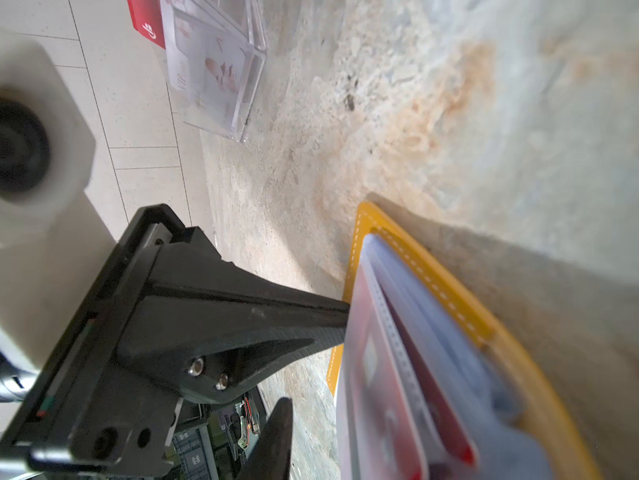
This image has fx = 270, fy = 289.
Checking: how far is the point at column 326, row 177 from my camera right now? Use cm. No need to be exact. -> 12 cm.
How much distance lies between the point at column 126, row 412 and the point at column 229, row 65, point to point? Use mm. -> 185 mm.
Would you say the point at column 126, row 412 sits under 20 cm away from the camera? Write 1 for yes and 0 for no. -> 1
